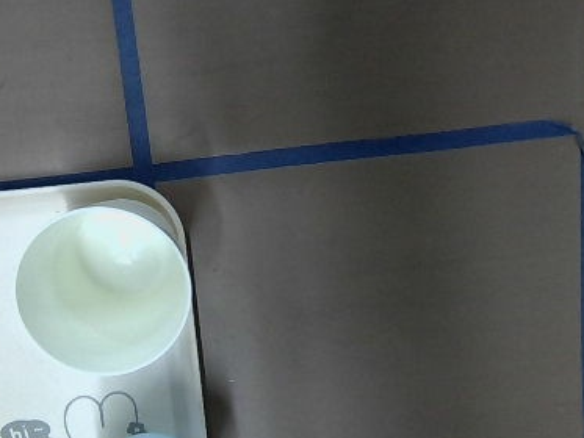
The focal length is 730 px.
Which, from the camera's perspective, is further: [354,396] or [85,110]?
[354,396]

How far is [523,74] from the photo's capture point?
39.7 cm

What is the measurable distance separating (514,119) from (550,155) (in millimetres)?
29

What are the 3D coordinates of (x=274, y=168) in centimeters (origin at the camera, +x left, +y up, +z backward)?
(0.9, 2.7, -39.3)

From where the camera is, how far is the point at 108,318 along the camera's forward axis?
37.9 cm

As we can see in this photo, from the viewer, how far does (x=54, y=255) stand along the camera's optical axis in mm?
359

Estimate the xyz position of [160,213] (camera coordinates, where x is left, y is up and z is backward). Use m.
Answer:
(0.070, 0.003, -0.384)

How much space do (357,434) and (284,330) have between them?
77mm

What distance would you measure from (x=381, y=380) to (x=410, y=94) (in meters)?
0.163

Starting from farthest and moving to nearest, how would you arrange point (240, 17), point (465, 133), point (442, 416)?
point (442, 416) > point (465, 133) > point (240, 17)

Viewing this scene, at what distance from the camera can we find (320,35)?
15.03 inches

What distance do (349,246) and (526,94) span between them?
123 millimetres

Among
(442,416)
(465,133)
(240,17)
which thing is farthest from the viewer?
(442,416)

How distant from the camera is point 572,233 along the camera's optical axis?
0.417 meters

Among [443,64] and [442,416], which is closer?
[443,64]

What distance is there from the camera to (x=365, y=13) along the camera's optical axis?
1.254 ft

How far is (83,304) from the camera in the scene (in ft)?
1.235

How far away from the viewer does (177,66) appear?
377 millimetres

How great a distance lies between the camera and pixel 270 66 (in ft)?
1.254

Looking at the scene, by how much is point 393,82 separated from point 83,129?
16.6 cm

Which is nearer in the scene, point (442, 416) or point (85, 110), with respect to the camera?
point (85, 110)

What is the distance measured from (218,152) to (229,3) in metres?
0.077

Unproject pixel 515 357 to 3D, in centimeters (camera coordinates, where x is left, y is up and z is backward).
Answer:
(-12.8, -8.0, -42.8)
